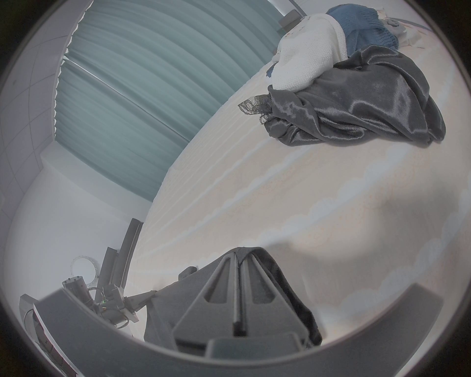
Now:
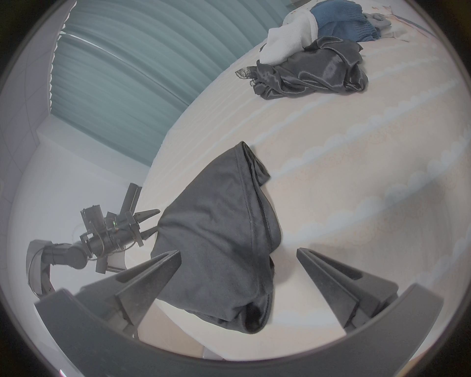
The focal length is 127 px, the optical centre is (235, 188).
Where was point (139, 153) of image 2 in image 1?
[142, 188]
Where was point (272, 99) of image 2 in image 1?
[301, 146]
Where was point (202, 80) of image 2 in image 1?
[202, 116]
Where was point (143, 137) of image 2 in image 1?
[145, 172]
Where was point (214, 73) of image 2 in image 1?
[214, 108]
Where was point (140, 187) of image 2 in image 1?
[141, 223]
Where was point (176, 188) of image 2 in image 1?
[170, 258]
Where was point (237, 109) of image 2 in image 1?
[243, 157]
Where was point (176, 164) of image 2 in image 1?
[171, 220]
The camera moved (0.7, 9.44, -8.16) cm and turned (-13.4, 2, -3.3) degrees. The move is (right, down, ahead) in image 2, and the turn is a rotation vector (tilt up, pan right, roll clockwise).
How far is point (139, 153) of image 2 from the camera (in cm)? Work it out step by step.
In image 1: (142, 188)
Lens distortion: too large to triangulate
Depth ≈ 197.4 cm
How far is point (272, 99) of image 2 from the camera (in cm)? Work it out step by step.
In image 1: (301, 146)
Lens distortion: too large to triangulate
Depth ≈ 21.3 cm
